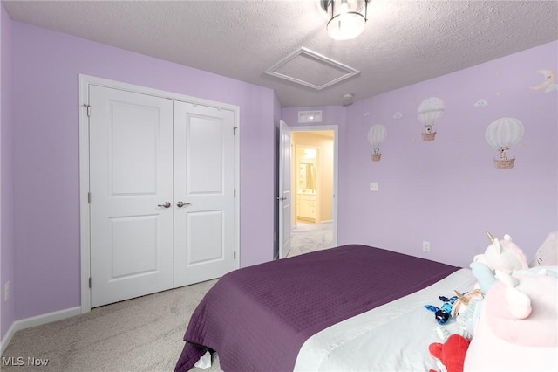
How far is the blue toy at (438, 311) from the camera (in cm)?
102.4
